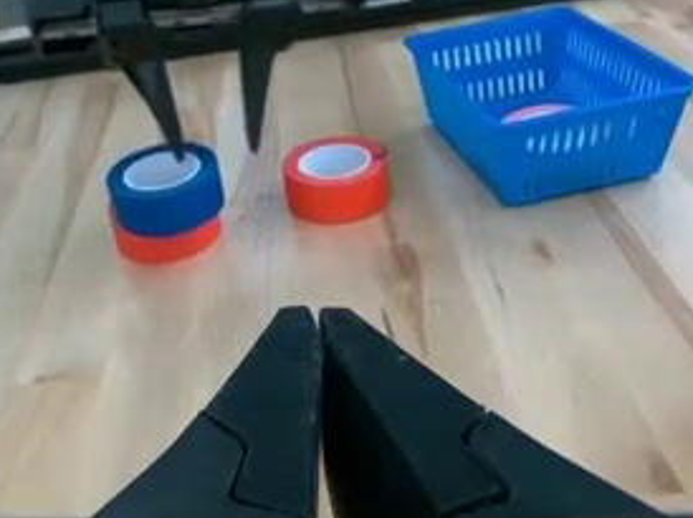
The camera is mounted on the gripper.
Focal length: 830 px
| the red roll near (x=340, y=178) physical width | 0.06m. |
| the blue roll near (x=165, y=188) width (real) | 0.06m. |
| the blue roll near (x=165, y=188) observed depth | 0.43m. |
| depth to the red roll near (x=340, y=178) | 0.45m. |
